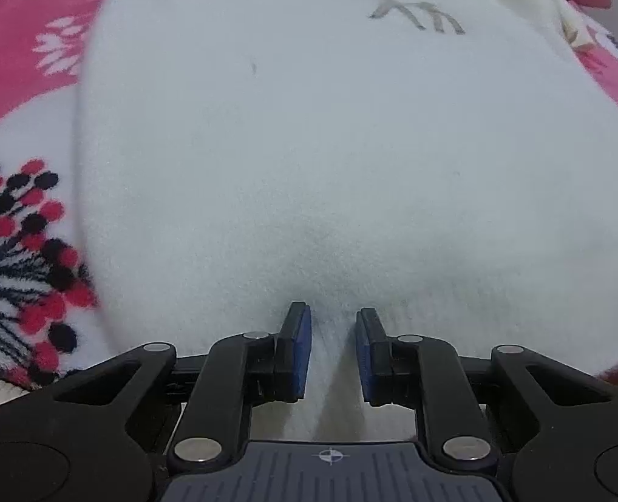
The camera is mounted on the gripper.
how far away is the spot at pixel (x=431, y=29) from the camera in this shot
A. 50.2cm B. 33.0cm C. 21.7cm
B

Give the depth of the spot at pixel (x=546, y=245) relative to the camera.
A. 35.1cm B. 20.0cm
B

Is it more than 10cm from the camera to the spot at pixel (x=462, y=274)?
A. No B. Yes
B

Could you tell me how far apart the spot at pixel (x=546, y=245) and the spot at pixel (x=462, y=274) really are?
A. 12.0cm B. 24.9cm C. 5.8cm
C

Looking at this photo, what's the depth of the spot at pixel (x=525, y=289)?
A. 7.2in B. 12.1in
A

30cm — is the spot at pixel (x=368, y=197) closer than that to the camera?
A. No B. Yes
B

